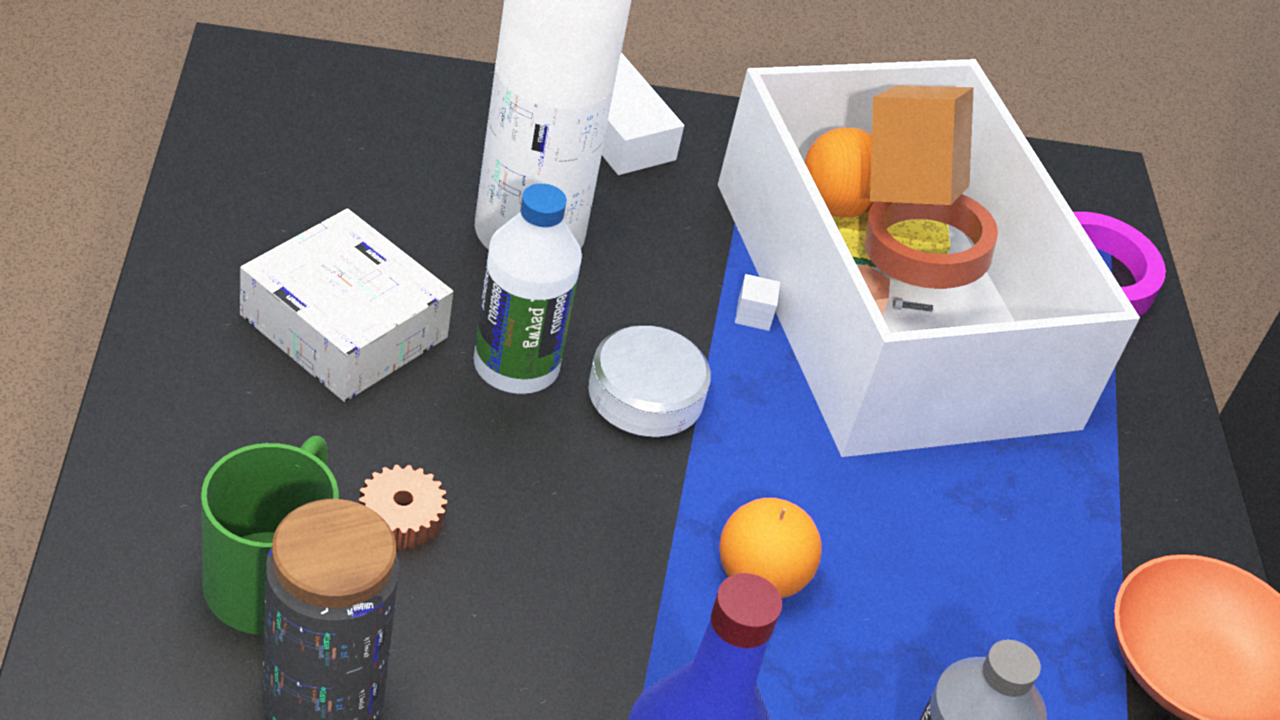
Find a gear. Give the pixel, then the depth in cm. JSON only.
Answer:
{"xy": [407, 504], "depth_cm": 120.9}

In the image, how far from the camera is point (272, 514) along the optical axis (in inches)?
45.87

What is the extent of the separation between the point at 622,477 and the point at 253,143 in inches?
16.92

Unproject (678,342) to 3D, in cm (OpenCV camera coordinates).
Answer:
(2.8, -1.3, 131.8)

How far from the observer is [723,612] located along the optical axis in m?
0.821

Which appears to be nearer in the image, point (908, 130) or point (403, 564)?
point (403, 564)

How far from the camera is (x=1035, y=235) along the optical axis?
140.2 cm

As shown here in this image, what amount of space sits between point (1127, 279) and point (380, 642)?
0.768 m

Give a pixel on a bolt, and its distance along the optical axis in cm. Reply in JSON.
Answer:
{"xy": [911, 305], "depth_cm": 142.8}

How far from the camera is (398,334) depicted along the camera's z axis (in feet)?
4.179

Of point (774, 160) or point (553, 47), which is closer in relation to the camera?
point (553, 47)

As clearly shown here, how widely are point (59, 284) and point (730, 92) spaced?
1018 millimetres

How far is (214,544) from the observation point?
42.61 inches

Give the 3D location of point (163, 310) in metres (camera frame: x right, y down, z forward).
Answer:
(-0.343, -0.036, 1.304)

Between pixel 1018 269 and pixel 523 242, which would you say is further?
pixel 1018 269

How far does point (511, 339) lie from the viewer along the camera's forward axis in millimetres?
1268

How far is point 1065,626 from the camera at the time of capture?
48.76 inches

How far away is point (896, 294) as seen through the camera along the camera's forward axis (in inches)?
56.81

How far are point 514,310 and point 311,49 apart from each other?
420 millimetres
